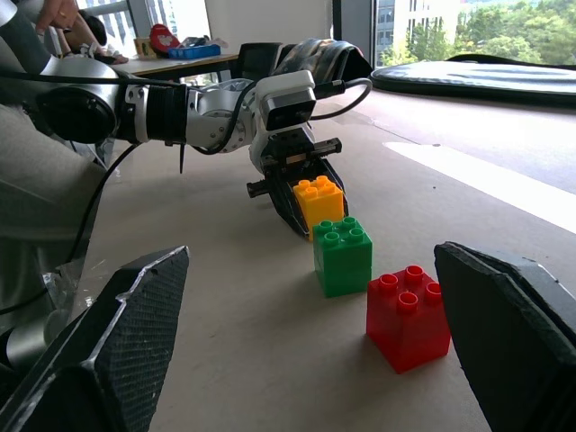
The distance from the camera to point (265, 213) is 331 mm.
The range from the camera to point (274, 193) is 307 mm.
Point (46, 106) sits 317 mm from the camera.
